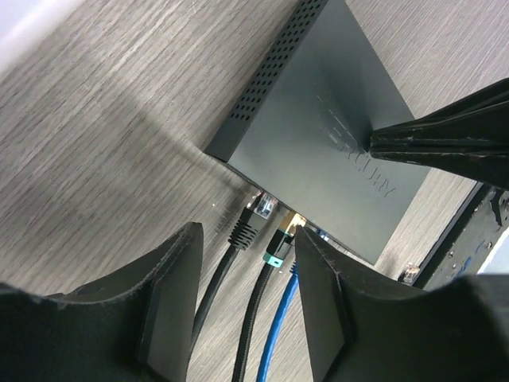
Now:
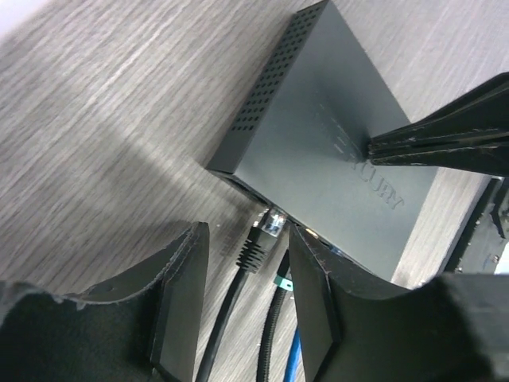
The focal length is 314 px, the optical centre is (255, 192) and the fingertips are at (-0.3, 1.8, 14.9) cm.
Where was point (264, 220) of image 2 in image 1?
[257, 203]
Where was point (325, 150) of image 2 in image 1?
[321, 139]
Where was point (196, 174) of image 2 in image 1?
[195, 157]
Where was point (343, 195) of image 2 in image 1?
[335, 183]
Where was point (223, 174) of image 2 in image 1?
[218, 160]
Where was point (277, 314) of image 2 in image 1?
[263, 287]
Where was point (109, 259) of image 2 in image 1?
[112, 231]
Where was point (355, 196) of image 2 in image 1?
[348, 184]
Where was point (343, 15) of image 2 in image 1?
[349, 3]
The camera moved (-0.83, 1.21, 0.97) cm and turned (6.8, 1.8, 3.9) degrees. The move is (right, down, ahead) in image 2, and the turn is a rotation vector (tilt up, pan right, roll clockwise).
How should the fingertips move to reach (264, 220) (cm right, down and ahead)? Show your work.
Match in image 1: (257, 203)
Lens distortion: small
Corrected for the turn = (257, 203) rotated by (-6.8, -1.8, -3.9) degrees = (249, 241)
Disparity in y = 241 - 220 = 21 px
Pixels from centre = 241 - 192 = 49 px
Depth = (focal length · move down - pixels from centre · move ahead) / disparity = (314 · 1.21 - 49 · 0.97) / 21 = (379.94 - 47.53) / 21 = 332.41 / 21 = 15.8 cm
Right of the camera = (x - centre x) · depth / focal length = (264 - 255) · 15.8 / 314 = 0.5 cm
Down from the camera = (y - centre y) · depth / focal length = (220 - 192) · 15.8 / 314 = 1.4 cm
From the fingertips = (right, down, depth) - fingertips = (0.5, 1.4, 15.8) - (-0.3, 1.8, 14.9) = (0.8, -0.4, 0.9) cm
Between the fingers? maybe
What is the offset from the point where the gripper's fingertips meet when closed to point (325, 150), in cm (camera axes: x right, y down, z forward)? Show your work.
Match in image 1: (321, 139)
Lens distortion: small
Corrected for the turn = (321, 139) rotated by (-6.8, -1.8, -3.9) degrees = (308, 173)
Disparity in y = 173 - 150 = 23 px
Pixels from centre = 173 - 192 = -19 px
Depth = (focal length · move down - pixels from centre · move ahead) / disparity = (314 · 1.21 - (-19) · 0.97) / 23 = (379.94 - (-18.43)) / 23 = 398.37 / 23 = 17.3 cm
Right of the camera = (x - centre x) · depth / focal length = (325 - 255) · 17.3 / 314 = 3.9 cm
Down from the camera = (y - centre y) · depth / focal length = (150 - 192) · 17.3 / 314 = -2.3 cm
From the fingertips = (right, down, depth) - fingertips = (3.9, -2.3, 17.3) - (-0.3, 1.8, 14.9) = (4.2, -4.1, 2.4) cm
Between the fingers? no
